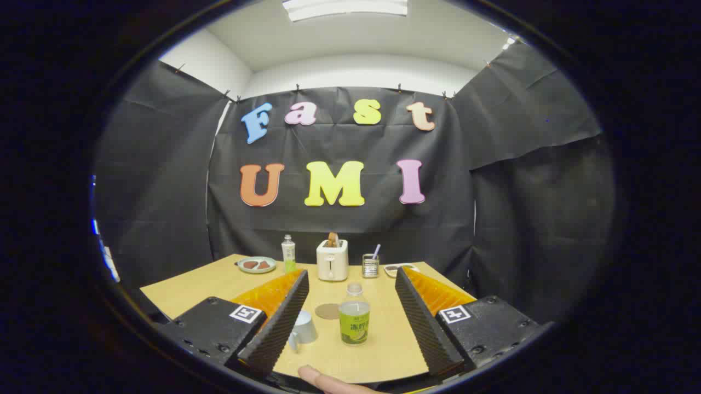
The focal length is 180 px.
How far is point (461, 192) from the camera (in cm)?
97.8
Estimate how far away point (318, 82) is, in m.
1.12
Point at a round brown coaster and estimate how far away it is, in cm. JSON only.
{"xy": [328, 311], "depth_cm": 41.7}
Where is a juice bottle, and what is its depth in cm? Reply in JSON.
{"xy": [354, 322], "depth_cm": 24.6}
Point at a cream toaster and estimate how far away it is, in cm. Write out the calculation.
Location: (332, 260)
Edge pixels: (316, 260), (348, 260)
Size in the image = 348 - 316 = 32 px
Actual size: about 12.8 cm
Depth = focal length * actual size / size in the image = 180 * 12.8 / 32 = 72.0 cm
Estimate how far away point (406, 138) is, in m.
1.06
